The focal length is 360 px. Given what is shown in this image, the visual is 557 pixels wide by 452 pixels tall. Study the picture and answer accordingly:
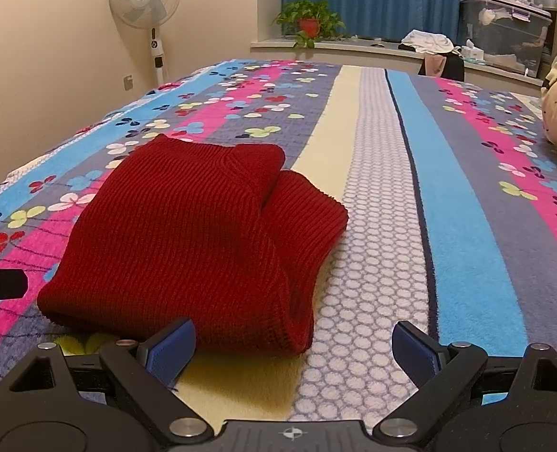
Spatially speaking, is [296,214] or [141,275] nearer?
[141,275]

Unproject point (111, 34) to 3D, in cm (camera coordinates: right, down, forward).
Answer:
(-101.0, -115.5, 176.4)

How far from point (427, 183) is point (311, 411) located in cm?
43.0

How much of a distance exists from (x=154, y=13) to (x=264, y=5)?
70.8cm

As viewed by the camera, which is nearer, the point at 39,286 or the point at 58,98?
the point at 39,286

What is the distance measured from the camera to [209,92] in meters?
1.066

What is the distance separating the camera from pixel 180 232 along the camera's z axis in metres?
0.293

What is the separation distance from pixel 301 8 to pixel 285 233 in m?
2.194

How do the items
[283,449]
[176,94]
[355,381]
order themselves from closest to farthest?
[283,449]
[355,381]
[176,94]

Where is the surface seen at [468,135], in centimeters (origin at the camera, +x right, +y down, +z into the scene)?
(48.1, -23.7, 80.3)

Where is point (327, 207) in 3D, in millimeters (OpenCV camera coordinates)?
(51, -19, 373)

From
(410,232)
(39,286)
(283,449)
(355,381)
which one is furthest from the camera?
(410,232)

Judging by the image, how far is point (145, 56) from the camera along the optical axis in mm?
2020

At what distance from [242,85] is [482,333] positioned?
1069mm

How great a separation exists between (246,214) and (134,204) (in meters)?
0.110

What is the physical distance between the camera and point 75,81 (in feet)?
5.274

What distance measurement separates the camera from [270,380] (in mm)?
259

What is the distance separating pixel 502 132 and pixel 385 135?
42.2 cm

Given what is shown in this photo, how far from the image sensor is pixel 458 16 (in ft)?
6.789

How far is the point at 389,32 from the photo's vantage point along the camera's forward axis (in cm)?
229.9

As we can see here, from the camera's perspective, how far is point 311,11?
1.997 metres

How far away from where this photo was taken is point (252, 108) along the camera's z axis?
2.907ft

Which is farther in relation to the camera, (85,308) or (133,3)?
(133,3)
